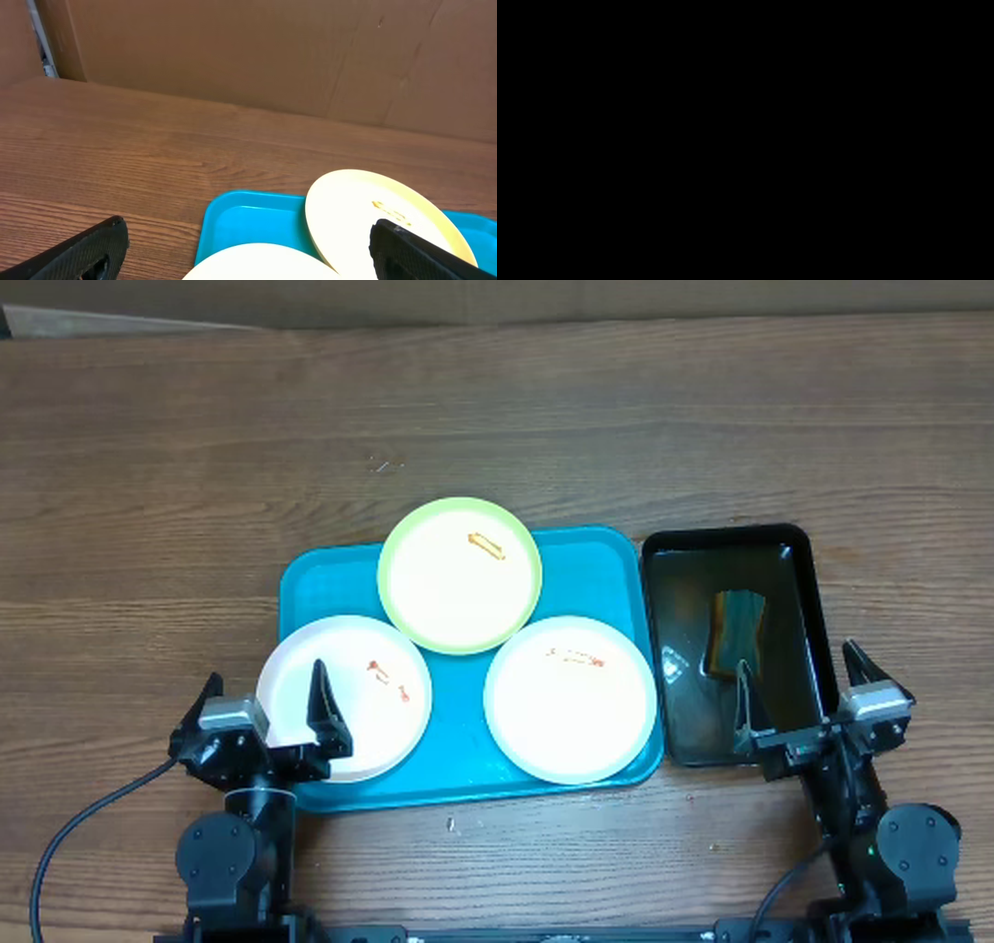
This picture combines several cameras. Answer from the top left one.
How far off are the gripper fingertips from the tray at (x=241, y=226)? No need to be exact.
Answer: Looks like 21 centimetres.
